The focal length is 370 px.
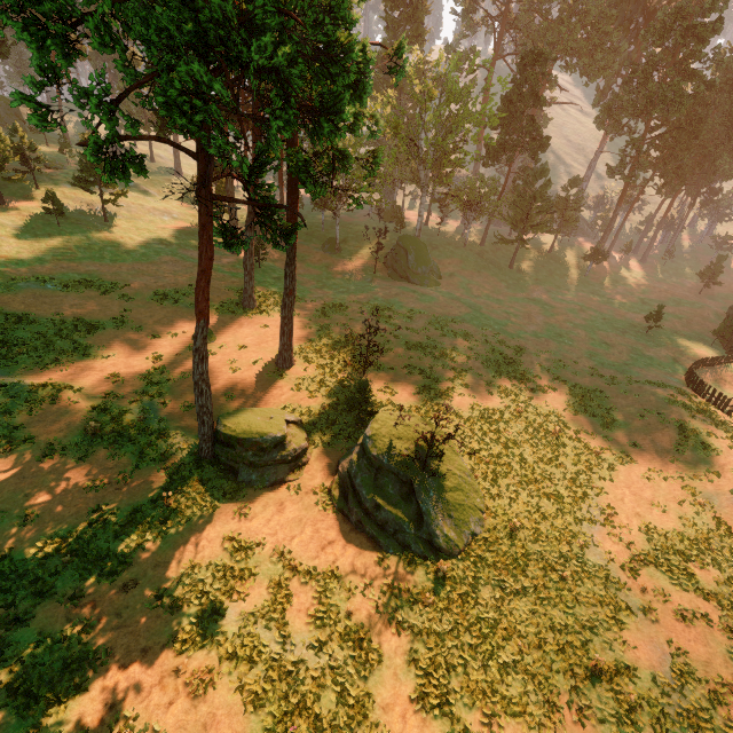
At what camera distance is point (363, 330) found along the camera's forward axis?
34.0 m

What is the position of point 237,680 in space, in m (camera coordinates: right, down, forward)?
(-3.99, 9.74, 11.36)

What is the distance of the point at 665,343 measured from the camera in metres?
40.9

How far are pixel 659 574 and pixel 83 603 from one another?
23.8 metres

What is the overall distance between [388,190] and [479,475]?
63715 millimetres

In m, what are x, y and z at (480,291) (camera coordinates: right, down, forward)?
(15.16, -9.98, 48.75)

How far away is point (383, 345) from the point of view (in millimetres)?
31922

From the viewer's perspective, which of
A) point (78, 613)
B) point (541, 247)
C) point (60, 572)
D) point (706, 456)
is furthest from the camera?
point (541, 247)

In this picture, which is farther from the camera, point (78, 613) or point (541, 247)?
point (541, 247)

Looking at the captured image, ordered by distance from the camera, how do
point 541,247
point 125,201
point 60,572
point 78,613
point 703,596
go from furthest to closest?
point 541,247 → point 125,201 → point 703,596 → point 60,572 → point 78,613

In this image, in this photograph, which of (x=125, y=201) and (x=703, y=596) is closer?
(x=703, y=596)

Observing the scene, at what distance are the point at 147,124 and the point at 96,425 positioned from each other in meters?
69.2

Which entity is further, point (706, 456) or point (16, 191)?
point (16, 191)

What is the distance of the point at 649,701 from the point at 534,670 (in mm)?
3852

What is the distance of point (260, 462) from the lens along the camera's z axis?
18219 mm

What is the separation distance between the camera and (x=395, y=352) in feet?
103

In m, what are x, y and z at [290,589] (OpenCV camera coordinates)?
(-3.01, 8.81, 14.49)

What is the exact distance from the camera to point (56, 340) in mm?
24062

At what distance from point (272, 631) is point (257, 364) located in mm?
17639

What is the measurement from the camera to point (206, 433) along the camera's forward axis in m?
18.7

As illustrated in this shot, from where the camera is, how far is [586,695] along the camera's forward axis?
12.8 m

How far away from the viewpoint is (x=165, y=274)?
35.3 meters

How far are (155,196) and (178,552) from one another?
56.4 m
